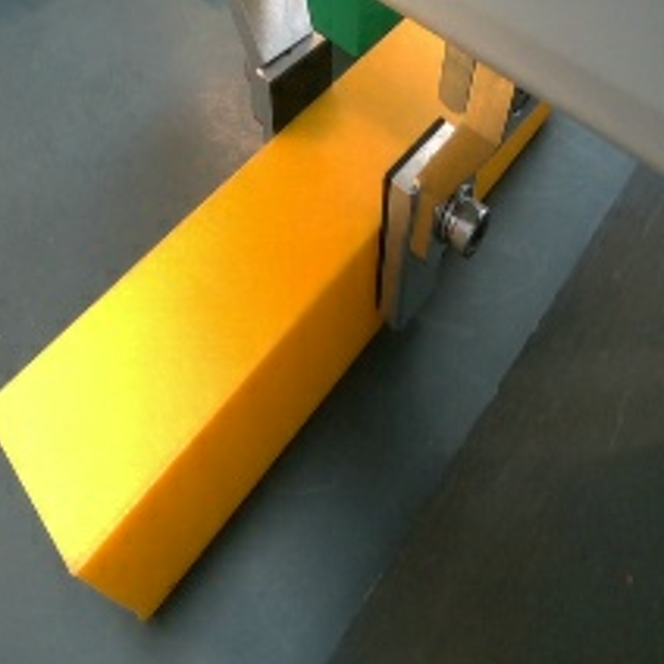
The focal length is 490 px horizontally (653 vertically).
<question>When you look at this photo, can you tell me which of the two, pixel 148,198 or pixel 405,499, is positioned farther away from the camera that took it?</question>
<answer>pixel 148,198</answer>
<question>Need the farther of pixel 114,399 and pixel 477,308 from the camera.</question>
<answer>pixel 477,308</answer>
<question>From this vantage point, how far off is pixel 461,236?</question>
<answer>approximately 10.2 cm</answer>
